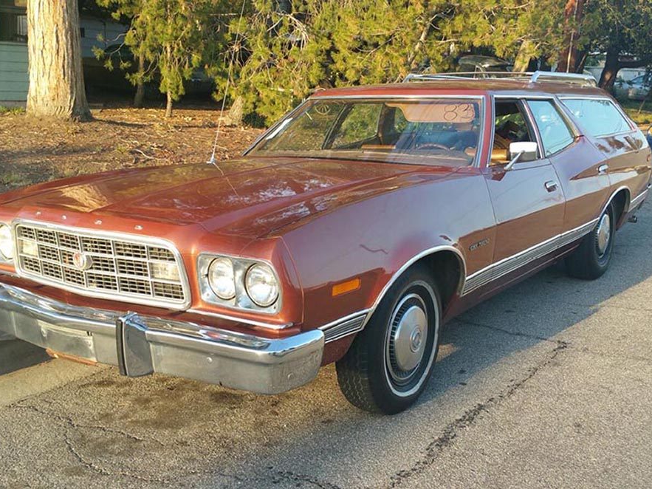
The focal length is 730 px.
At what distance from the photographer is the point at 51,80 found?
11.0 m

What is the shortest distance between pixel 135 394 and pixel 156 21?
353 inches

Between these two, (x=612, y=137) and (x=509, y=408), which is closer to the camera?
(x=509, y=408)

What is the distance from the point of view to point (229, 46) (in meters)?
12.7

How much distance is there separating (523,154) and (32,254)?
304 cm

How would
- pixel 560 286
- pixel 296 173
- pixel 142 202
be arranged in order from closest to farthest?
pixel 142 202 < pixel 296 173 < pixel 560 286

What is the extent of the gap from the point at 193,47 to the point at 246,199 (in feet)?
30.5

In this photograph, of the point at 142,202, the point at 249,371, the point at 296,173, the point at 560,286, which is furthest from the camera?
the point at 560,286

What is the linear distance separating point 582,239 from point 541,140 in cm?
106

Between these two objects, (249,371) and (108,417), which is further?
(108,417)

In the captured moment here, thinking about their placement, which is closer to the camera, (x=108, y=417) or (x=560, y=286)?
(x=108, y=417)

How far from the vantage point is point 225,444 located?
3532 millimetres

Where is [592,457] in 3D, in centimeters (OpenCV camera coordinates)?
(125, 100, 343)

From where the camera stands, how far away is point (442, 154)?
15.3ft

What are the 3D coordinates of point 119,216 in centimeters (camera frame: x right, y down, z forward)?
(-94, -13, 335)

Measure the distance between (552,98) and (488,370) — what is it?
243 centimetres

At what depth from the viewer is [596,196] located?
19.2 ft

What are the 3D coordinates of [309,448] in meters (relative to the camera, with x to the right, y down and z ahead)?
(-0.08, 0.98, 3.50)

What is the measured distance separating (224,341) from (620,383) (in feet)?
8.19

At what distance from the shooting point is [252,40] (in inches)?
462

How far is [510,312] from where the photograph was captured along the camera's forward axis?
219 inches

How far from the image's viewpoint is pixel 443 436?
3.62m

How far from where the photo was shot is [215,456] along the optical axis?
341 centimetres
